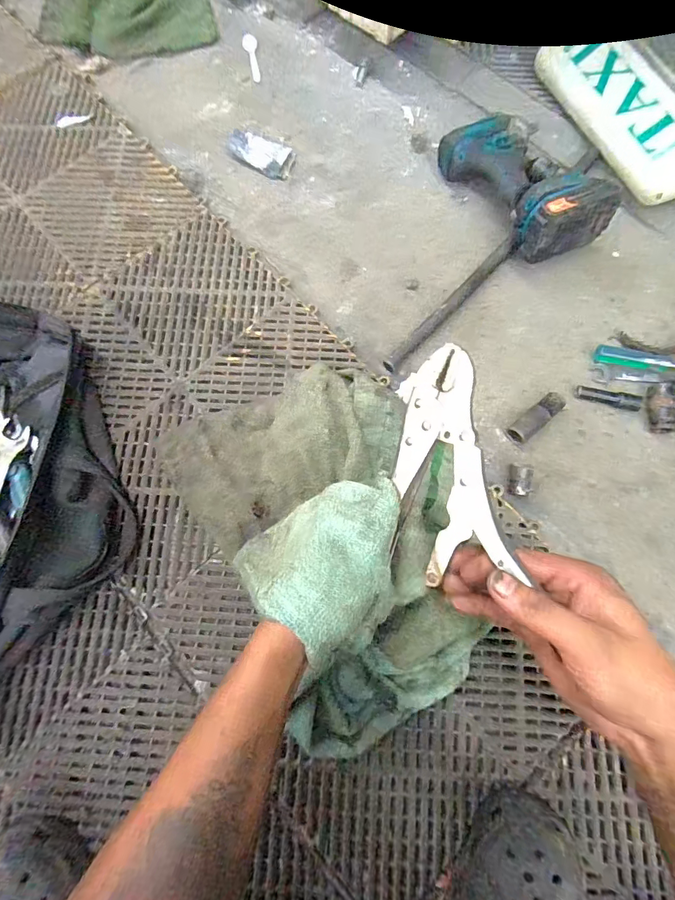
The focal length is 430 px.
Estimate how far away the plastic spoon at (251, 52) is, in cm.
71.8
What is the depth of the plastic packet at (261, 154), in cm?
65.1
